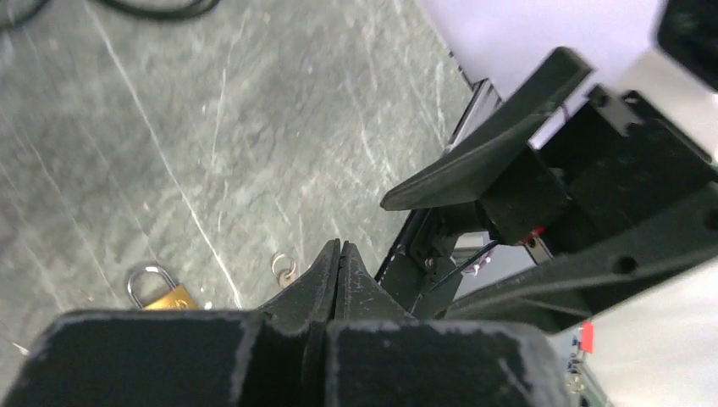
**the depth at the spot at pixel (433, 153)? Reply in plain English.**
The spot at pixel (433, 153) sits about 52.7 centimeters away.

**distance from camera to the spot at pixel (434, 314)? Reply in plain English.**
47.6 centimeters from the camera.

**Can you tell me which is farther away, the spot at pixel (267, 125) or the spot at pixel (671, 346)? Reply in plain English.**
The spot at pixel (671, 346) is farther.

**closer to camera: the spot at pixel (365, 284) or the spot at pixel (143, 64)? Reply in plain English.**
The spot at pixel (365, 284) is closer.

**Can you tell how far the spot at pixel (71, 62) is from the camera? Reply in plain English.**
About 26.6 centimeters from the camera.

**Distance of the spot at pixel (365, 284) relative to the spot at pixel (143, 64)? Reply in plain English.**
Looks like 30.0 centimeters.

